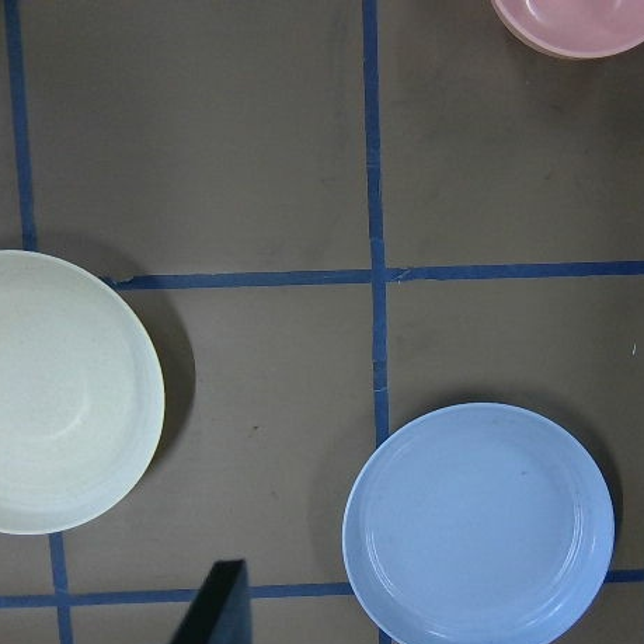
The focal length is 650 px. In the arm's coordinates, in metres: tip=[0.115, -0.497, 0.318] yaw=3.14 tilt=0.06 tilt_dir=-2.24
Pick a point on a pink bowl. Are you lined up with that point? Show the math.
Pink bowl: at (574, 28)
Spot straight below the gripper: (395, 386)
Gap right in the picture ≈ 0.129 m
Gap up in the picture ≈ 0.249 m
Picture right, in the arm's axes = (cos(yaw), sin(yaw)) = (cos(3.14), sin(3.14)) = (-1.000, 0.002)
Picture up, in the arm's axes = (-sin(yaw), cos(yaw)) = (-0.002, -1.000)
Move = gap right × picture right + gap up × picture up = 0.129 × (-1.000, 0.002) + 0.249 × (-0.002, -1.000) = (-0.129, -0.249) m
Goal = tip + move = (0.115, -0.497) + (-0.129, -0.249) = (-0.014, -0.746) m
Length of the move = √((-0.129)² + (-0.249)²) = 0.280 m
Lined up (within 0.02 m)? 0.280 ≥ 0.02, so no
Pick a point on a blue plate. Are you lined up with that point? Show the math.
Blue plate: at (477, 529)
Spot straight below the gripper: (395, 386)
Gap right in the picture ≈ 0.060 m
Gap up in the picture ≈ -0.113 m
Picture right, in the arm's axes = (cos(yaw), sin(yaw)) = (cos(3.14), sin(3.14)) = (-1.000, 0.002)
Picture up, in the arm's axes = (-sin(yaw), cos(yaw)) = (-0.002, -1.000)
Move = gap right × picture right + gap up × picture up = 0.060 × (-1.000, 0.002) + (-0.113) × (-0.002, -1.000) = (-0.060, 0.113) m
Goal = tip + move = (0.115, -0.497) + (-0.060, 0.113) = (0.055, -0.384) m
Length of the move = √((-0.060)² + 0.113²) = 0.128 m
Lined up (within 0.02 m)? 0.128 ≥ 0.02, so no
